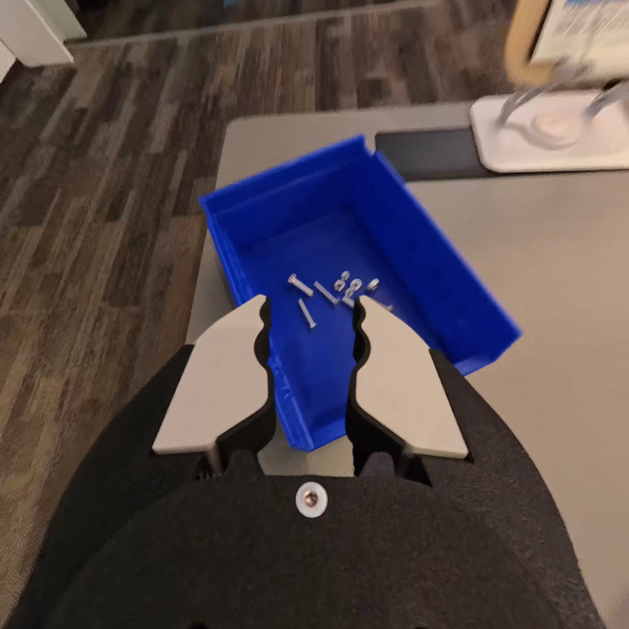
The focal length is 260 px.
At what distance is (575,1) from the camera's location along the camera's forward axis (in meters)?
0.248

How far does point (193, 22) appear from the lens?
6.925ft

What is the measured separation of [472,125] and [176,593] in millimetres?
614

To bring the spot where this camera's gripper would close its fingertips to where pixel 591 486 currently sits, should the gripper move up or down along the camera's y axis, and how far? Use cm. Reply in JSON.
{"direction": "down", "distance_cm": 17.8}

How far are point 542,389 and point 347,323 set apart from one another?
0.229 m

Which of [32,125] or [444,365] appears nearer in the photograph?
[444,365]

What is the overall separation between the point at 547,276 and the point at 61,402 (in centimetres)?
158.4

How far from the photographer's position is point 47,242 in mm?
1400

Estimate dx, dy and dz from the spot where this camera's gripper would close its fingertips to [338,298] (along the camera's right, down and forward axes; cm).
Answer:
(3.3, -1.3, 20.6)

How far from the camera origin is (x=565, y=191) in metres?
0.384

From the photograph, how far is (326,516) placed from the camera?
47 millimetres

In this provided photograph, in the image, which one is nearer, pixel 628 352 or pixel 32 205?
pixel 628 352

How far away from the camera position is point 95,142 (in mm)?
1668

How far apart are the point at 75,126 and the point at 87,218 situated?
86.0cm

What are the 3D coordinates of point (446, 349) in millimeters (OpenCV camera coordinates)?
(157, 42, 313)

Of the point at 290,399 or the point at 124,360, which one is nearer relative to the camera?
the point at 290,399

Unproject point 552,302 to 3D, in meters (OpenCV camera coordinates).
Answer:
(0.296, -0.015, 0.329)

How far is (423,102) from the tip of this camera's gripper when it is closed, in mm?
1938

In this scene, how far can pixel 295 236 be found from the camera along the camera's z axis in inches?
15.41

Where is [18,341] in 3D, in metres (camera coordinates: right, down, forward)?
(-1.348, 0.122, 1.203)

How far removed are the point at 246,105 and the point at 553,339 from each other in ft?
6.677

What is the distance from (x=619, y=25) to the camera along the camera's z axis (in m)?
0.257

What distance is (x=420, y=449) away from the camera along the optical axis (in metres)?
0.062

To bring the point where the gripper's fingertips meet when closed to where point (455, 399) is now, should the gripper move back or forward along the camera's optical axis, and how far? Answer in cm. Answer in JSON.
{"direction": "back", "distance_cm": 7.0}

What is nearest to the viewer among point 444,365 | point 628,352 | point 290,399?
point 444,365

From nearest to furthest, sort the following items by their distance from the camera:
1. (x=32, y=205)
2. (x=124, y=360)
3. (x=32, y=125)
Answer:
(x=124, y=360) < (x=32, y=205) < (x=32, y=125)

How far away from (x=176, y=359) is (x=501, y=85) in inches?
88.32
